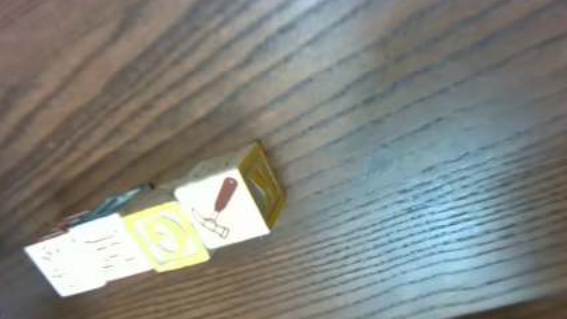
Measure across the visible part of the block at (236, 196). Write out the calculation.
Actual span ≈ 3.9 cm
Endpoints: (192, 219), (276, 177)
Apparent span = √((276 − 192)² + (219 − 177)²) = 94 px
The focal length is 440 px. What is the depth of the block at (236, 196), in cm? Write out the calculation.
Distance = focal length × actual span / apparent span = 440 × 3.9 / 94 = 18.3 cm
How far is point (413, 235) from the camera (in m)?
0.19
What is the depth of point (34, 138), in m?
0.21
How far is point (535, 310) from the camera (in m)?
0.20
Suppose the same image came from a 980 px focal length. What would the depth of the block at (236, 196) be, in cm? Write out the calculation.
Distance = focal length × actual span / apparent span = 980 × 3.9 / 94 = 40.7 cm
